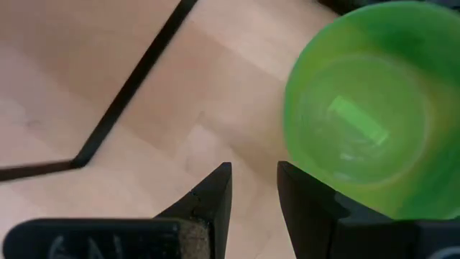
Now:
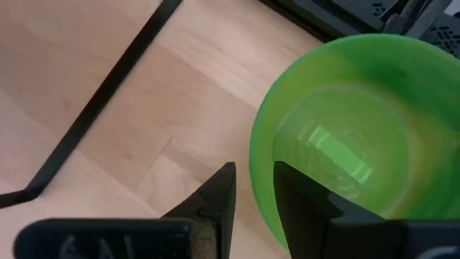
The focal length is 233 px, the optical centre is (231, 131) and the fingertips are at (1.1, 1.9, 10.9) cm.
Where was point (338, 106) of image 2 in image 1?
[357, 73]
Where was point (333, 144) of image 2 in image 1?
[353, 109]
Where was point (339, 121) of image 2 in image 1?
[358, 87]
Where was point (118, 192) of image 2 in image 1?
[158, 160]
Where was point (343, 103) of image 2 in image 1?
[361, 71]
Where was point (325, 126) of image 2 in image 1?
[344, 95]
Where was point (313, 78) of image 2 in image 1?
[334, 46]
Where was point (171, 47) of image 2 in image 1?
[200, 25]
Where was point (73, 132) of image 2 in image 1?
[113, 109]
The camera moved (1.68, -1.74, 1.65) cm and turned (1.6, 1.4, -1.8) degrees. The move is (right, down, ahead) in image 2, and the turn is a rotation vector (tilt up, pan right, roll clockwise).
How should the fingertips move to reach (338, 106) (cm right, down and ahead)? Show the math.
Same point in image 1: (357, 73)
Lens distortion: small
Corrected for the turn = (357, 73) rotated by (-1.6, -1.4, 1.8) degrees = (351, 84)
Disparity in y = 84 - 106 = -22 px
Pixels from centre = 84 - 131 = -47 px
Depth = (focal length * move down - pixels from centre * move ahead) / disparity = (233 * (-1.74) - (-47) * 1.65) / (-22) = (-405.42 - (-77.55)) / (-22) = -327.87 / (-22) = 14.9 cm
Right of the camera = (x - centre x) * depth / focal length = (338 - 231) * 14.9 / 233 = 6.8 cm
Down from the camera = (y - centre y) * depth / focal length = (106 - 131) * 14.9 / 233 = -1.6 cm
Offset = (right, down, depth) - fingertips = (6.8, -1.6, 14.9) - (1.1, 1.9, 10.9) = (5.7, -3.5, 4.0) cm
Is that point where the fingertips would close? no
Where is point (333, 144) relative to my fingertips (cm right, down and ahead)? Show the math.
Same point in image 1: (353, 109)
Lens distortion: small
Corrected for the turn = (353, 109) rotated by (-1.6, -1.4, 1.8) degrees = (346, 119)
Disparity in y = 119 - 144 = -25 px
Pixels from centre = 119 - 131 = -12 px
Depth = (focal length * move down - pixels from centre * move ahead) / disparity = (233 * (-1.74) - (-12) * 1.65) / (-25) = (-405.42 - (-19.8)) / (-25) = -385.62 / (-25) = 15.4 cm
Right of the camera = (x - centre x) * depth / focal length = (333 - 231) * 15.4 / 233 = 6.7 cm
Down from the camera = (y - centre y) * depth / focal length = (144 - 131) * 15.4 / 233 = 0.9 cm
Offset = (right, down, depth) - fingertips = (6.7, 0.9, 15.4) - (1.1, 1.9, 10.9) = (5.6, -1.0, 4.5) cm
Is that point where the fingertips would close? no
